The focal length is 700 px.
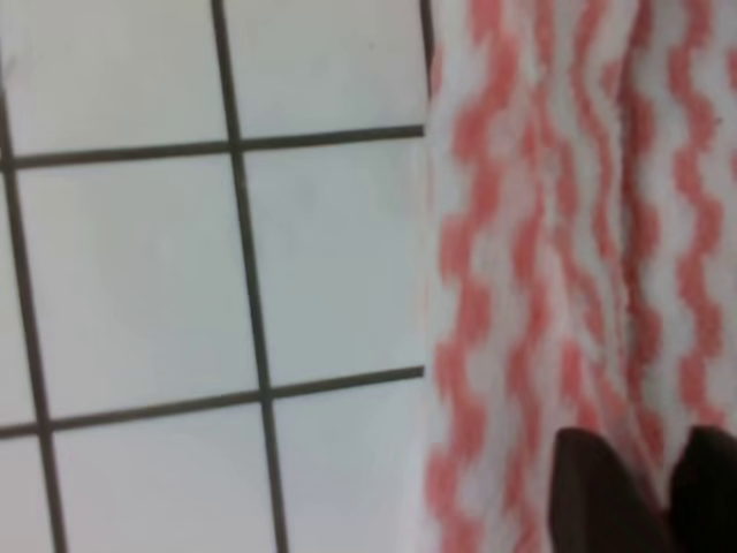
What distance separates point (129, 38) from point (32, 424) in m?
0.074

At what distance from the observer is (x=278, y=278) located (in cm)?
13.9

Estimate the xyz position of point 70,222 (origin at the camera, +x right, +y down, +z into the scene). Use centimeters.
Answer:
(-5.3, -1.4, 13.1)

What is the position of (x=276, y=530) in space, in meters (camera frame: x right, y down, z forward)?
(-0.016, 0.047, 0.141)

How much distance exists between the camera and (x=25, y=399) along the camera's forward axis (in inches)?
5.16

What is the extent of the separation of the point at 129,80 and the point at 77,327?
47 millimetres

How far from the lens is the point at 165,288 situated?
0.135 metres

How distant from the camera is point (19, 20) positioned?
0.421ft

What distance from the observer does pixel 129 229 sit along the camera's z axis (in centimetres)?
13.3

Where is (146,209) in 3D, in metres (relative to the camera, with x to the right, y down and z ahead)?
(-0.040, -0.017, 0.134)

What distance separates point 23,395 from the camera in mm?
131

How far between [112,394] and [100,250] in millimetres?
27

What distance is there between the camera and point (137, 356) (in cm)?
13.4

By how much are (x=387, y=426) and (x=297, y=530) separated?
1.08 inches

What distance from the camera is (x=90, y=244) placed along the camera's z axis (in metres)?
0.132

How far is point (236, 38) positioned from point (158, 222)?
3.9cm

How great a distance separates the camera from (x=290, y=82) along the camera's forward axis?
0.453 ft

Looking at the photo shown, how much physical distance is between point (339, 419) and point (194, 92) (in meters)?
0.070
